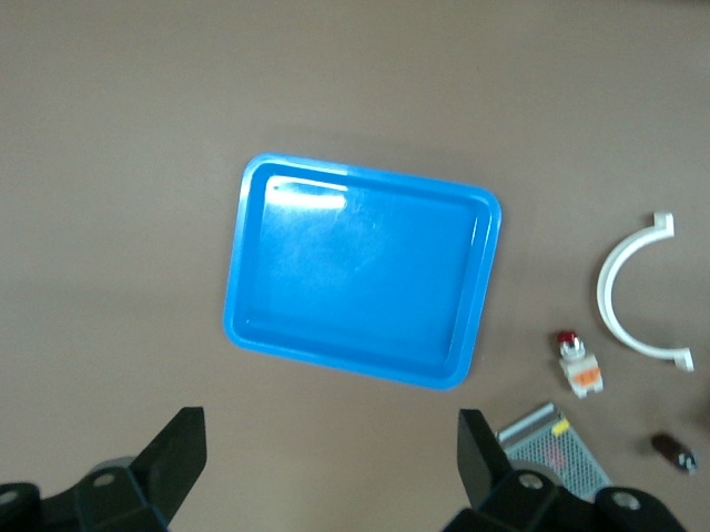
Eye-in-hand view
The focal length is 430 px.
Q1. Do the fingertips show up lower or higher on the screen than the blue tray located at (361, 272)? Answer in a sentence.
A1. In the camera image, the fingertips appear lower than the blue tray located at (361, 272).

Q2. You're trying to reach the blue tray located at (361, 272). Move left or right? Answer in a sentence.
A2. Measured against the claw, the blue tray located at (361, 272) lies right.

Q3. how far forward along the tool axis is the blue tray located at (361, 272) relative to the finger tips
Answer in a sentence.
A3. The forward offset of the blue tray located at (361, 272) from the gripper's fingertips along the gripper's axis is 41.9 centimeters.

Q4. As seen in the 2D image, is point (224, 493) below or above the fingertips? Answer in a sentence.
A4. Point (224, 493) appears below the fingertips in the 2D image.

